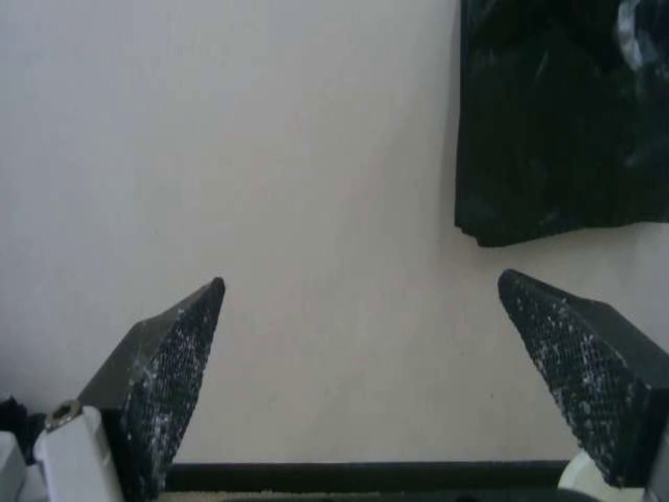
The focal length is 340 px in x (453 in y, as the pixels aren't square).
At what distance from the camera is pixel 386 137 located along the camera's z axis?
0.483 m

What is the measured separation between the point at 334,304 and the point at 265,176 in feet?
0.624

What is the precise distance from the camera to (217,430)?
2.210 ft

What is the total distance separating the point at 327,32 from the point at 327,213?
0.187 metres

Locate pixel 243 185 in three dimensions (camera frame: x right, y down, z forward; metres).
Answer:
(-0.138, -0.080, 0.516)

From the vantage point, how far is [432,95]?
462 millimetres

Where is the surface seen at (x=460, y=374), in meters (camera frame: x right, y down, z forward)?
(0.219, 0.156, 0.598)

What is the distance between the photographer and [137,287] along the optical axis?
1.905ft

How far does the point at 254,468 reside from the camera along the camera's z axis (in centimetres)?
69.6

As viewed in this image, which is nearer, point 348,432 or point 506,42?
point 506,42

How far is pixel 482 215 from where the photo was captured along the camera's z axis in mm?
461

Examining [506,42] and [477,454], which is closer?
[506,42]

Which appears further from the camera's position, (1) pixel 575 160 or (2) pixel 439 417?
(2) pixel 439 417

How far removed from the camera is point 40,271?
1.905 ft

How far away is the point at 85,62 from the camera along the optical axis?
1.554ft

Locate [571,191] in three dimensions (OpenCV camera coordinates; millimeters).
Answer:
(313, -65, 451)

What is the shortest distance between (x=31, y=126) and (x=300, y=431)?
1.897 ft

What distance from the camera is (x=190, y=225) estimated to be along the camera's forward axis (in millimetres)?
541

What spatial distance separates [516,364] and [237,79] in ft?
1.842

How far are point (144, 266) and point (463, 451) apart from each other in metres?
0.627

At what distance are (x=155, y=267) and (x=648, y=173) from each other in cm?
72.5
